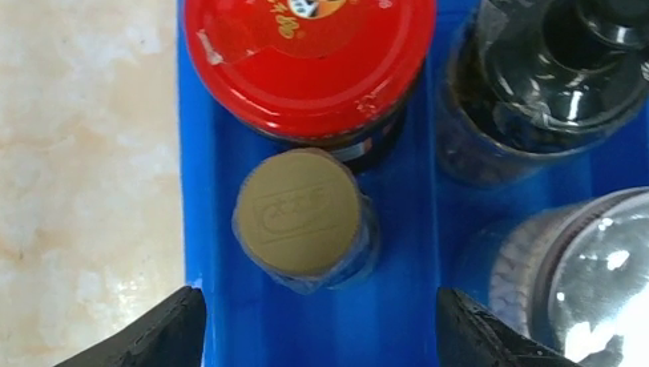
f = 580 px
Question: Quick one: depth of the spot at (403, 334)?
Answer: 276 millimetres

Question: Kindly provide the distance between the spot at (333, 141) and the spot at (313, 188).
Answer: 30 millimetres

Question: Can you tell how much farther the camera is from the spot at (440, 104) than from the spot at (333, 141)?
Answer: 60 millimetres

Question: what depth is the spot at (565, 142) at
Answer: 178 millimetres

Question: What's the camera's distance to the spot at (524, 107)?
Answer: 172 millimetres

